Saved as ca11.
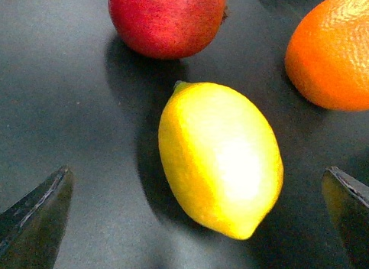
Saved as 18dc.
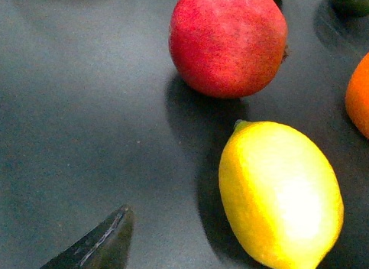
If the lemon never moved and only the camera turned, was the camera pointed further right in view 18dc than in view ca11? no
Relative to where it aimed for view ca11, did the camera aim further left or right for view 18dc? left
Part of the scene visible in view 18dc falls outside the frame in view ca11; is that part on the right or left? left
